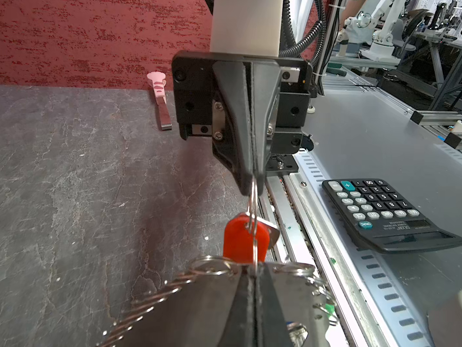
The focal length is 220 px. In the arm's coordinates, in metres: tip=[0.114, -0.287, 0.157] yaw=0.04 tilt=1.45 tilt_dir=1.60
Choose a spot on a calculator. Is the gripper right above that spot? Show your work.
Calculator: pixel (381, 214)
Spot straight below the gripper: below the image
Gap right in the image ≈ 0.188 m
Gap up in the image ≈ 0.152 m
Image right, in the arm's axes = (cos(yaw), sin(yaw)) = (cos(0.04), sin(0.04)) = (0.999, 0.040)
Image up, in the arm's axes = (-sin(yaw), cos(yaw)) = (-0.040, 0.999)
Move = gap right × image right + gap up × image up = 0.188 × (0.999, 0.040) + 0.152 × (-0.040, 0.999) = (0.182, 0.159) m
Target = tip + move = (0.114, -0.287) + (0.182, 0.159) = (0.296, -0.128) m
Length of the move = √(0.182² + 0.159²) = 0.242 m
Lined up (within 0.02 m)? 0.242 ≥ 0.02, so no
